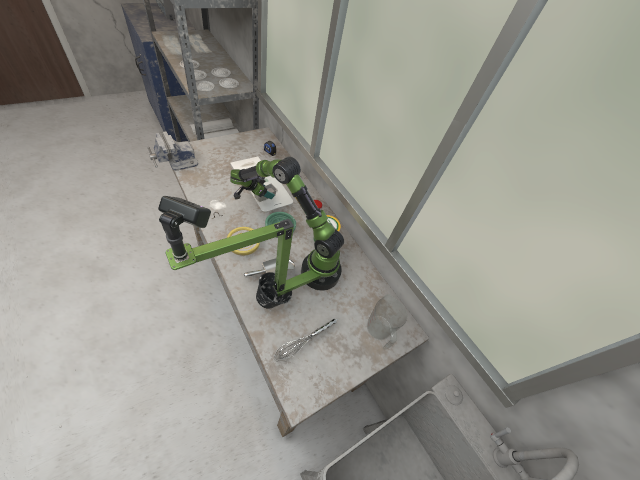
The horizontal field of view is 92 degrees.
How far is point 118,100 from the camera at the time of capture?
3.290m

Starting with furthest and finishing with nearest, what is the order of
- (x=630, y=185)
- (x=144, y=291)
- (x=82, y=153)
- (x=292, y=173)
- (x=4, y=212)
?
(x=82, y=153), (x=4, y=212), (x=144, y=291), (x=292, y=173), (x=630, y=185)

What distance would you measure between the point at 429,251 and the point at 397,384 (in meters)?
0.873

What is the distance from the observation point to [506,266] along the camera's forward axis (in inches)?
33.18

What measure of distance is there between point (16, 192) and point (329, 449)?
2.908 m

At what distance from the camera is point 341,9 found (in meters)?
1.028

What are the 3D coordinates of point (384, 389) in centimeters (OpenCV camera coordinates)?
(36.1, 83.8, 174.2)

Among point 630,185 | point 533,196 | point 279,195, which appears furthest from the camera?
point 279,195

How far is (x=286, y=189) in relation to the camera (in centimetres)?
162.1

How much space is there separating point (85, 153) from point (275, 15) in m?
2.305

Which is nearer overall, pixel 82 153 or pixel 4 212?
pixel 4 212

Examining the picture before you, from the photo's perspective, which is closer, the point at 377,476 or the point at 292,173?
the point at 292,173

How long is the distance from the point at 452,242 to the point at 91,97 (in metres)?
3.908

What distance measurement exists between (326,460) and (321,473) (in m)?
0.789

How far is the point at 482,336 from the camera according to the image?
99.5cm

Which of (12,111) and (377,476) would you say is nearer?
(377,476)

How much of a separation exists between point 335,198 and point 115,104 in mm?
3049

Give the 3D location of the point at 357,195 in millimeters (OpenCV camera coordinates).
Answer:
(161, -192, 1338)

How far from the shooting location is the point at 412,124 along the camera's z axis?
37.79 inches

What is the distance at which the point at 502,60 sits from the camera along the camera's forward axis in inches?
25.96

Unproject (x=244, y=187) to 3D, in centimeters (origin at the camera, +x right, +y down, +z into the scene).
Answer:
(-32.9, -22.9, 135.3)

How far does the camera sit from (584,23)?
0.556 metres

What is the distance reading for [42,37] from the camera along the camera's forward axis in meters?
2.751
